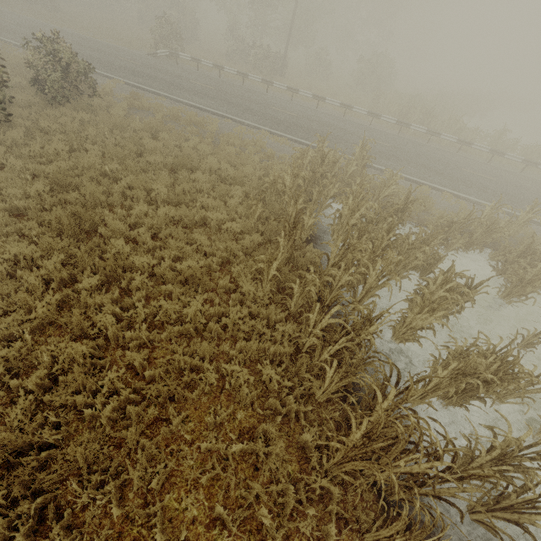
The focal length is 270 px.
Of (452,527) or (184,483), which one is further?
(452,527)

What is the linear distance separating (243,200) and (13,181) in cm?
624

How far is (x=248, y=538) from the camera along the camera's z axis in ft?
11.6

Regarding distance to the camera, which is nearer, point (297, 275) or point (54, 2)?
point (297, 275)

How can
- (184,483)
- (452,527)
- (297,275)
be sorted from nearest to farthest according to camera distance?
(184,483) < (452,527) < (297,275)

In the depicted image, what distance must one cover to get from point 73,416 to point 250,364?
284 centimetres

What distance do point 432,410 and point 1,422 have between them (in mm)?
7335

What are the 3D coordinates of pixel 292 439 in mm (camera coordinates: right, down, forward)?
(353, 2778, 4434)

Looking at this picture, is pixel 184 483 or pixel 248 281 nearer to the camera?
pixel 184 483

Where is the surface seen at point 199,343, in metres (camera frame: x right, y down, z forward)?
(-1.27, 1.31, 4.85)

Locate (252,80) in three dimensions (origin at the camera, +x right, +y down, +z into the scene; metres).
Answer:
(-1.47, -15.40, 21.95)

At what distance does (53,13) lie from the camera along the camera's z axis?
25.3 metres

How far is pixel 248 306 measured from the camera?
19.8 ft

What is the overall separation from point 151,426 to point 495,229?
38.3ft

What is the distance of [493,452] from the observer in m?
3.90

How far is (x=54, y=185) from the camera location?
7906 millimetres

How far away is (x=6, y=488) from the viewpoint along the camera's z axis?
3.40 metres

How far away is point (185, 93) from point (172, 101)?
135 cm

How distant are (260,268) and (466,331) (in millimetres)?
6004

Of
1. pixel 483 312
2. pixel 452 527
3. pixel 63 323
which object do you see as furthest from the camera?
pixel 483 312

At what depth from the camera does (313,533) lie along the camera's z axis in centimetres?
367

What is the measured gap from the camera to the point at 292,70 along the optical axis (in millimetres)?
30250

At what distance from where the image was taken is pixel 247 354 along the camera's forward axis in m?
5.26
